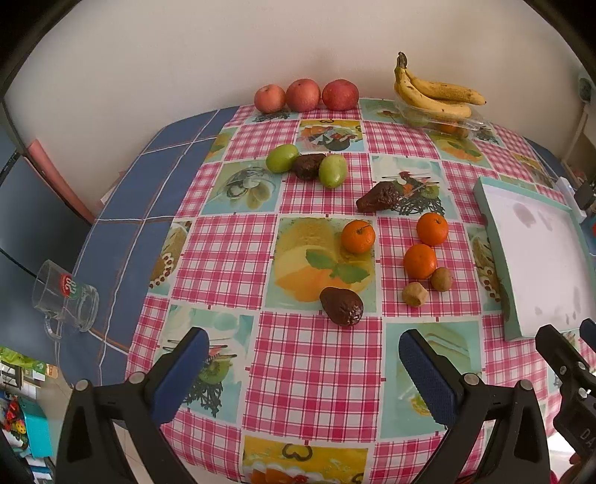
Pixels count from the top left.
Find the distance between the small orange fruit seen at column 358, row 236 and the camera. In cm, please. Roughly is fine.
23 cm
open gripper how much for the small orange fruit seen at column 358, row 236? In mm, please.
36 mm
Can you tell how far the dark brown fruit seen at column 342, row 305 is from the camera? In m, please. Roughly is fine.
0.20 m
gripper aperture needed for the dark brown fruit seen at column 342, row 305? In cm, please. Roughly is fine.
4 cm
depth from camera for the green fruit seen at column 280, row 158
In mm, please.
297 mm
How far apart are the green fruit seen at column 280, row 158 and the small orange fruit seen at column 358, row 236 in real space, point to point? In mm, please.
164 mm
